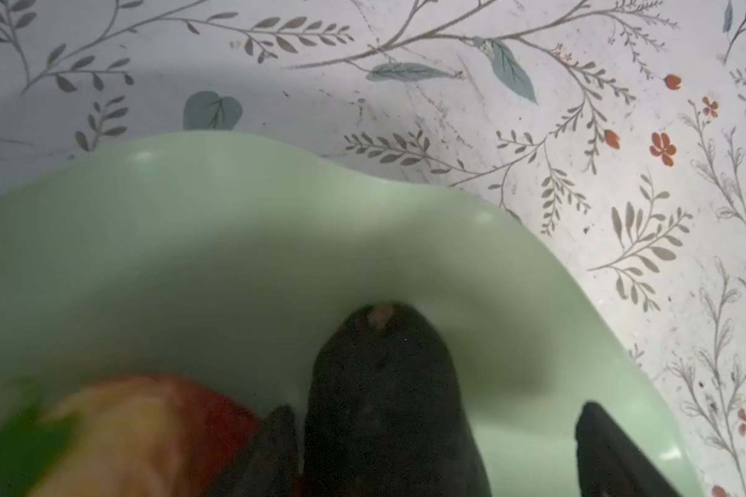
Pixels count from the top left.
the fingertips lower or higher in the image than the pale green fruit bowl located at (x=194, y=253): lower
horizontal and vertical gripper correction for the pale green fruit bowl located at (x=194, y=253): left by 2 inches, then up by 1 inch
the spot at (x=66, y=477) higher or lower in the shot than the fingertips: lower
